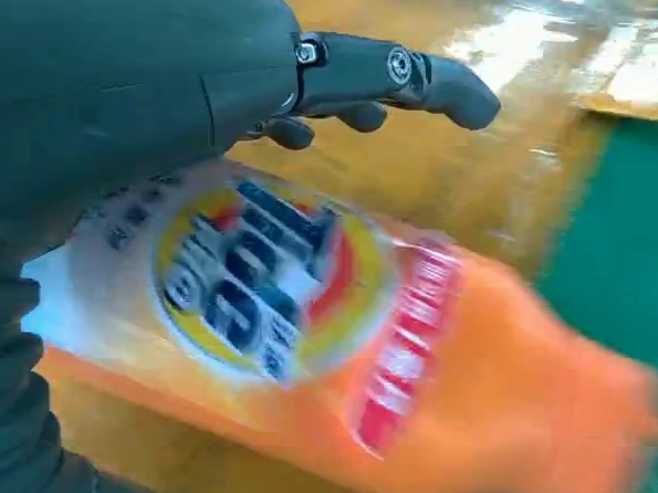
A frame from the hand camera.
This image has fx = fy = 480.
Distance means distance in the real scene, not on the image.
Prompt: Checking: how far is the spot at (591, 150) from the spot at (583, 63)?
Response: 6.9 centimeters.

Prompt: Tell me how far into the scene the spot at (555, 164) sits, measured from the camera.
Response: 21.5 centimeters.

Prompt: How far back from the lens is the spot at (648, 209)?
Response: 19.9 centimeters.

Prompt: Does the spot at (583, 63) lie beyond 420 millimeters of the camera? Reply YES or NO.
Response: NO.

